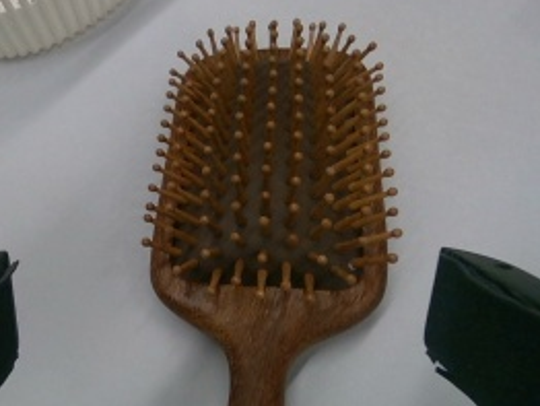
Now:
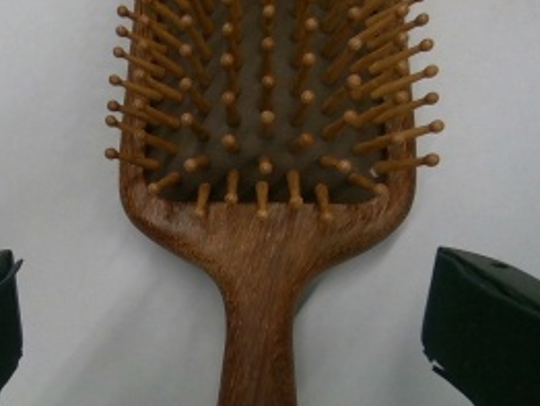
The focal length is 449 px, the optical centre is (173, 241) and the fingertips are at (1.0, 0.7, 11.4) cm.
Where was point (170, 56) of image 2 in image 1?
[195, 172]
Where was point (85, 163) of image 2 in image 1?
[123, 250]
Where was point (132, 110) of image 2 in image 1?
[164, 210]
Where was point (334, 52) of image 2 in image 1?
[319, 175]
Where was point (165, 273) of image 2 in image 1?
[182, 342]
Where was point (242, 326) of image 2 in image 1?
[243, 385]
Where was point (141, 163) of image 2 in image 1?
[168, 251]
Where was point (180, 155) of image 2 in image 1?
[199, 246]
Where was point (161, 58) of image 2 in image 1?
[188, 174]
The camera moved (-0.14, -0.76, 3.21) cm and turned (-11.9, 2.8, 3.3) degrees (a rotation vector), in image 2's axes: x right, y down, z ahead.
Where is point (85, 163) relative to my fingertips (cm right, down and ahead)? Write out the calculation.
In image 1: (123, 250)
Lens distortion: small
Corrected for the turn = (123, 250) rotated by (11.9, -2.8, -3.3) degrees = (97, 159)
Disparity in x = 97 - 85 = 12 px
Pixels from centre = 97 - 173 = -76 px
Depth = (focal length * move right - pixels from centre * move ahead) / disparity = (449 * (-0.14) - (-76) * 3.21) / 12 = (-62.86 - (-243.96)) / 12 = 181.1 / 12 = 15.1 cm
Right of the camera = (x - centre x) * depth / focal length = (85 - 173) * 15.1 / 449 = -3.0 cm
Down from the camera = (y - centre y) * depth / focal length = (163 - 241) * 15.1 / 449 = -2.6 cm
From the fingertips = (right, down, depth) - fingertips = (-3.0, -2.6, 15.1) - (1.0, 0.7, 11.4) = (-4.0, -3.3, 3.7) cm
Would the fingertips close on that exact spot? no
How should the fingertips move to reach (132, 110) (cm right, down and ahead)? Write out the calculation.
In image 1: (164, 210)
Lens distortion: small
Corrected for the turn = (164, 210) rotated by (11.9, -2.8, -3.3) degrees = (137, 115)
Disparity in x = 137 - 132 = 5 px, too small to triangulate
Estimated depth ~ 12.1 cm
Right of the camera = (x - centre x) * depth / focal length = (132 - 173) * 12.1 / 449 = -1.1 cm
Down from the camera = (y - centre y) * depth / focal length = (110 - 241) * 12.1 / 449 = -3.5 cm
From the fingertips = (right, down, depth) - fingertips = (-1.1, -3.5, 12.1) - (1.0, 0.7, 11.4) = (-2.1, -4.2, 0.7) cm
Would the fingertips close on that exact spot? no
